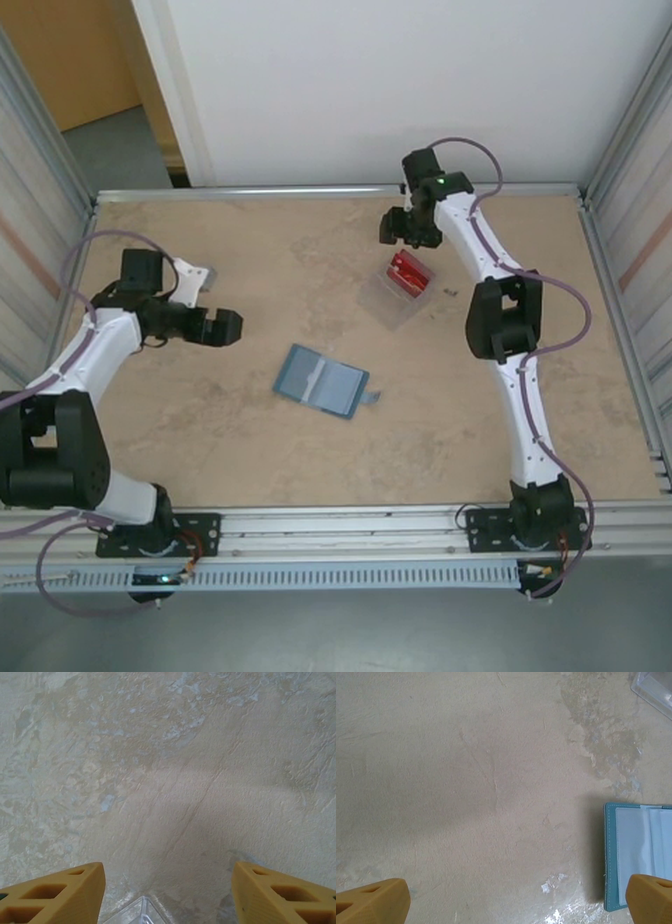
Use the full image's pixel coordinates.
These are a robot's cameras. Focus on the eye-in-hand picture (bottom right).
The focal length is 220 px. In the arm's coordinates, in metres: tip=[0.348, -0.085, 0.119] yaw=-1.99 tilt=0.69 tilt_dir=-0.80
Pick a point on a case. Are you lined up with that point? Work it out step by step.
Case: at (667, 694)
Where the gripper would land if lowered vertically: (480, 864)
Error right in the image ≈ 0.243 m
Error up in the image ≈ 0.216 m
Image right, in the arm's axes = (cos(yaw), sin(yaw)) = (cos(-1.99), sin(-1.99)) = (-0.407, -0.913)
Image up, in the arm's axes = (-sin(yaw), cos(yaw)) = (0.913, -0.407)
Move = error right × image right + error up × image up = 0.243 × (-0.407, -0.913) + 0.216 × (0.913, -0.407) = (0.098, -0.310) m
Target = tip + move = (0.348, -0.085) + (0.098, -0.310) = (0.446, -0.395) m
Distance to move = √(0.098² + (-0.310)²) = 0.325 m
Lined up (within 0.02 m)? 0.325 ≥ 0.02, so no
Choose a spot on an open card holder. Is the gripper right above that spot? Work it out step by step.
Open card holder: at (650, 852)
Where the gripper would land if lowered vertically: (480, 864)
Error right in the image ≈ 0.187 m
Error up in the image ≈ 0.009 m
Image right, in the arm's axes = (cos(yaw), sin(yaw)) = (cos(-1.99), sin(-1.99)) = (-0.407, -0.913)
Image up, in the arm's axes = (-sin(yaw), cos(yaw)) = (0.913, -0.407)
Move = error right × image right + error up × image up = 0.187 × (-0.407, -0.913) + 0.009 × (0.913, -0.407) = (-0.068, -0.174) m
Target = tip + move = (0.348, -0.085) + (-0.068, -0.174) = (0.280, -0.259) m
Distance to move = √((-0.068)² + (-0.174)²) = 0.187 m
Lined up (within 0.02 m)? 0.187 ≥ 0.02, so no
